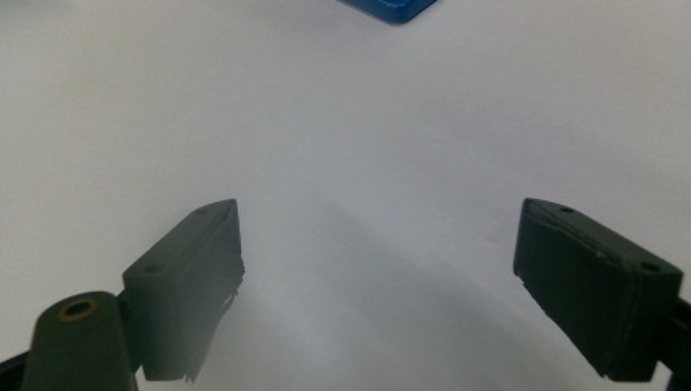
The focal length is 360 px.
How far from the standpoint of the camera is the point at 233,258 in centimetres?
9.0

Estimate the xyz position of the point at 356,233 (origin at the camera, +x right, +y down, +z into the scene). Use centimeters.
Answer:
(0.5, 1.6, 14.5)

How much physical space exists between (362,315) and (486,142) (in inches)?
3.69

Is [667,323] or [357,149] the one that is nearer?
[667,323]

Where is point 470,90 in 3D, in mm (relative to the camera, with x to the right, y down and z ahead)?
(62, -52, 176)

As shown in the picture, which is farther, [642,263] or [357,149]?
[357,149]

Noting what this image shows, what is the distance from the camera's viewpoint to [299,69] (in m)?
0.197

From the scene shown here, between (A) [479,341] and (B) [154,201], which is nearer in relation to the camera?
(A) [479,341]

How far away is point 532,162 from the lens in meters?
0.152

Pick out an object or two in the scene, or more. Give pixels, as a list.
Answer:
- stapler (391, 7)

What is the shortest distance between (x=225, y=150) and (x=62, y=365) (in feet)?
0.440

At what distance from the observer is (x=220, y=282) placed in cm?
8.1

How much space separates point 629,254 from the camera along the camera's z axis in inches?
2.59

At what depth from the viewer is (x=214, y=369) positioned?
0.127 meters

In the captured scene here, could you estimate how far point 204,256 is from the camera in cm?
7.4

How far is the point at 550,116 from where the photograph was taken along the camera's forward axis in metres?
0.163

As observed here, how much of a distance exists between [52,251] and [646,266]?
0.208m

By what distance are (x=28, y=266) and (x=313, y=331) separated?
0.435 ft
